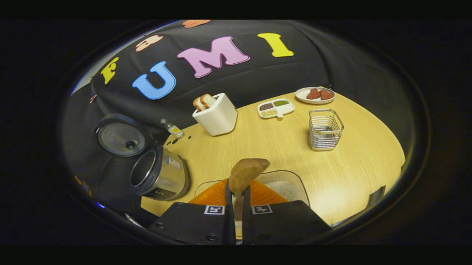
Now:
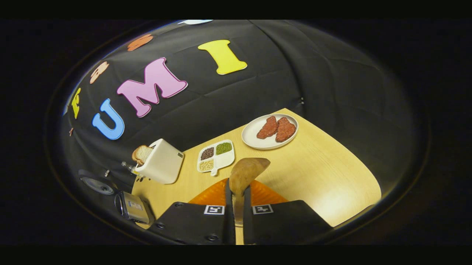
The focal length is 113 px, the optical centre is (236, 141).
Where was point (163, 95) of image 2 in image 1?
[226, 62]
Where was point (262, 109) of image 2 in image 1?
[300, 87]
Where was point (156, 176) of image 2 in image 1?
[220, 120]
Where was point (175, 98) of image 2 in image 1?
[236, 66]
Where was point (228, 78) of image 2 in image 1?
[279, 60]
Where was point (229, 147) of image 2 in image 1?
[286, 102]
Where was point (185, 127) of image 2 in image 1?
[239, 90]
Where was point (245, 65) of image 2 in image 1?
[292, 54]
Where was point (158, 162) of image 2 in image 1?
[223, 108]
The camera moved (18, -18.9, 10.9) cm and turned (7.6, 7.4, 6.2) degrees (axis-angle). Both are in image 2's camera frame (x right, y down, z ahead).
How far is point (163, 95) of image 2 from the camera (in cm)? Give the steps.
Match in image 1: (226, 62)
Lens distortion: too large to triangulate
Depth ≈ 40.9 cm
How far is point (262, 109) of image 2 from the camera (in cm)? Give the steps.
Match in image 1: (300, 87)
Lens distortion: too large to triangulate
Depth ≈ 59.7 cm
